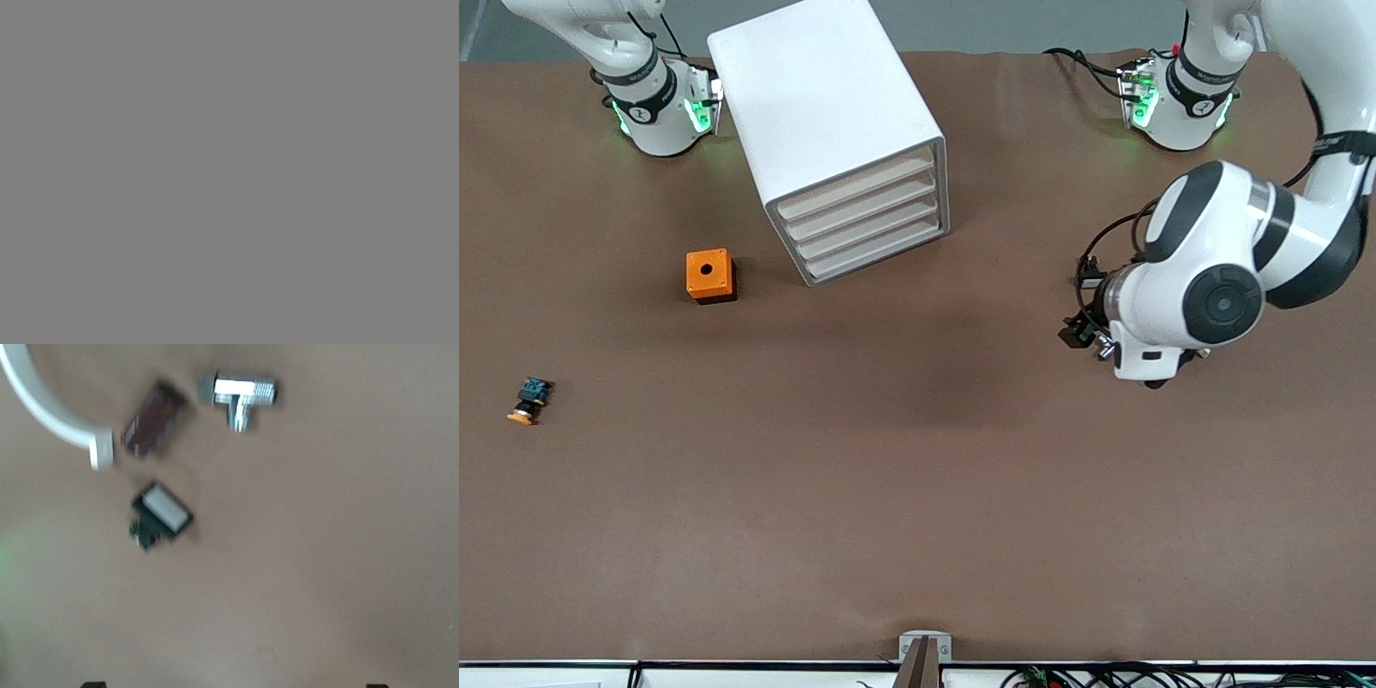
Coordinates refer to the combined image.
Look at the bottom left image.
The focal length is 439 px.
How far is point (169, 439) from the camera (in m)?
0.372
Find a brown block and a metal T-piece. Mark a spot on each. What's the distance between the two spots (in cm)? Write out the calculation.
Brown block: pixel (153, 420), depth ≈ 34.2 cm
Metal T-piece: pixel (241, 391), depth ≈ 31.5 cm
Offset across the image ≈ 7.1 cm
Depth offset = 34.2 - 31.5 = 2.7 cm
Straight-line distance = sqrt(offset across the image^2 + depth offset^2) = sqrt(7.1^2 + 2.7^2) = 7.6 cm
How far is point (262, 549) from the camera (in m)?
0.400
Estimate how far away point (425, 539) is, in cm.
35.1
